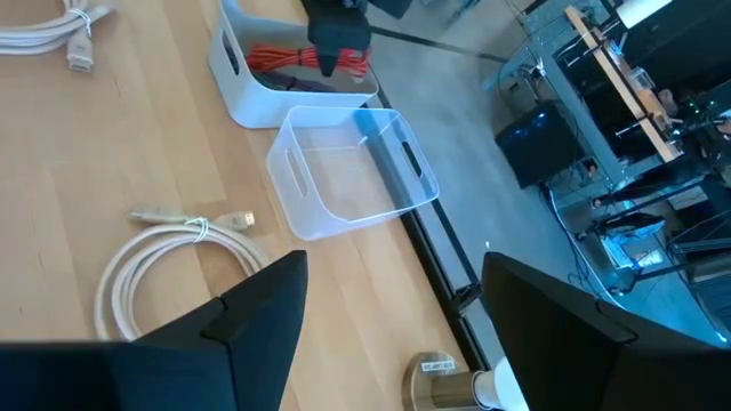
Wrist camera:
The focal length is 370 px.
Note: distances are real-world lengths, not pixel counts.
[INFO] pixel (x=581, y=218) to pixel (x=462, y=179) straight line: 144 centimeters
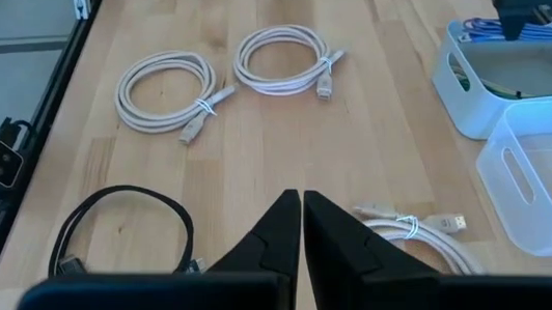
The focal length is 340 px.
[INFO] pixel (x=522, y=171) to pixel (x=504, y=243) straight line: 8 centimeters
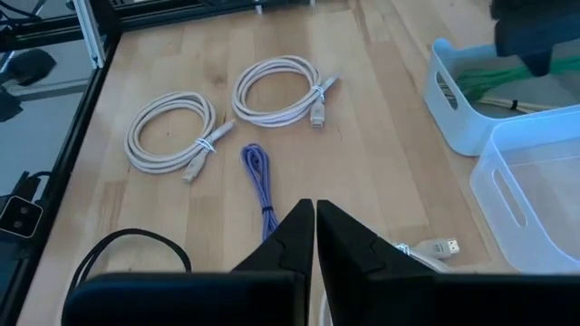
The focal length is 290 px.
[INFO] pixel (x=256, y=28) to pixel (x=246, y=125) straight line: 24 centimeters
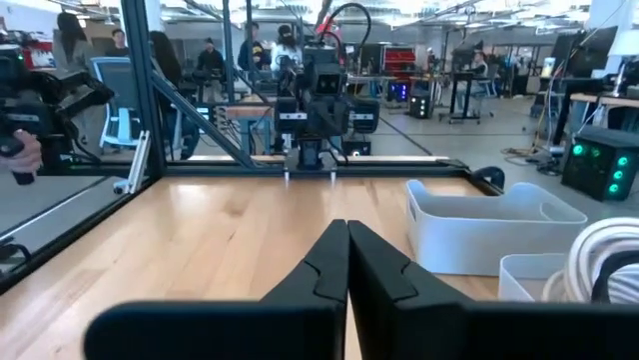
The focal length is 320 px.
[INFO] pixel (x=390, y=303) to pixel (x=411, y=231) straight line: 42 centimeters
